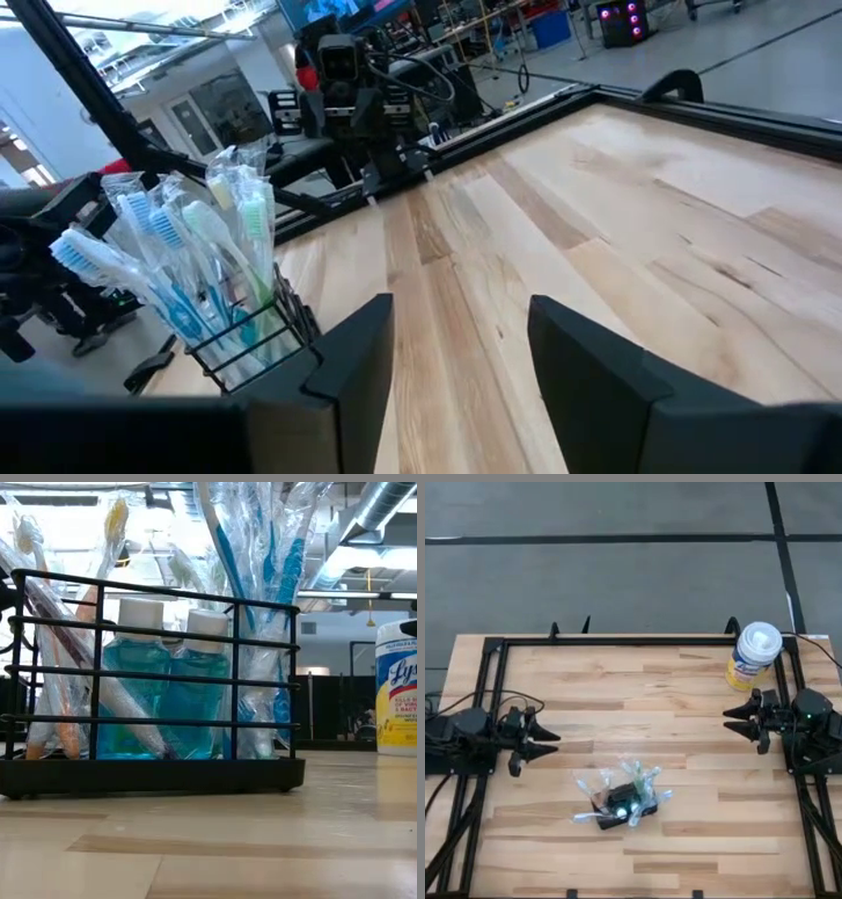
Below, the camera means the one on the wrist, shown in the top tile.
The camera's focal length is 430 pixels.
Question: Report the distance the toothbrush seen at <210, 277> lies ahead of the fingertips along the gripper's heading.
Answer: 17.6 centimeters

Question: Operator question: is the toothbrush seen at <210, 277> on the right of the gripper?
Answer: no

